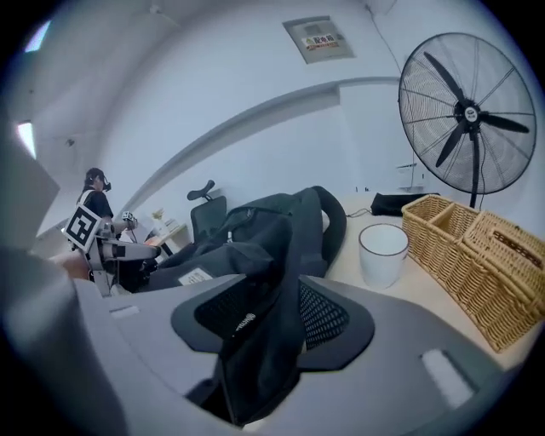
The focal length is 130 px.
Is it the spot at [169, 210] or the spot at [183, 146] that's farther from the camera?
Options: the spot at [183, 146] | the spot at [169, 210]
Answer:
the spot at [169, 210]
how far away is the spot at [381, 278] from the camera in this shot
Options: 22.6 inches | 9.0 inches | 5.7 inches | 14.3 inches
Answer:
5.7 inches
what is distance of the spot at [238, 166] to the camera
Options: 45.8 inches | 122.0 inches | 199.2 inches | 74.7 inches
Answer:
45.8 inches
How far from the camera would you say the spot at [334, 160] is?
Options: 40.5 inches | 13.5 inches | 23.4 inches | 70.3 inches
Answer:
40.5 inches
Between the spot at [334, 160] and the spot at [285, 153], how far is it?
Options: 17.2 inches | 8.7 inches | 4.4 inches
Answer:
17.2 inches
